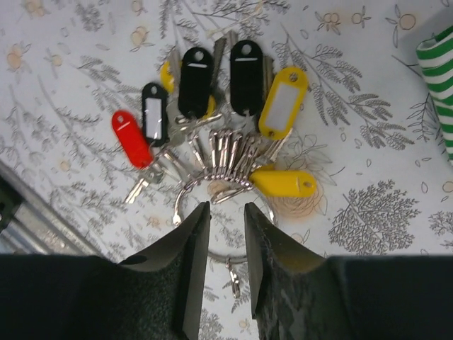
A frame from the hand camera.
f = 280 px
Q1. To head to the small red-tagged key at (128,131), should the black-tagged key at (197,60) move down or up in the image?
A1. down

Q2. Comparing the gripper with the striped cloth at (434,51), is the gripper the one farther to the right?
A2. no

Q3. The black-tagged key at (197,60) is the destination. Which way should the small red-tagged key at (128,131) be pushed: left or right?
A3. right

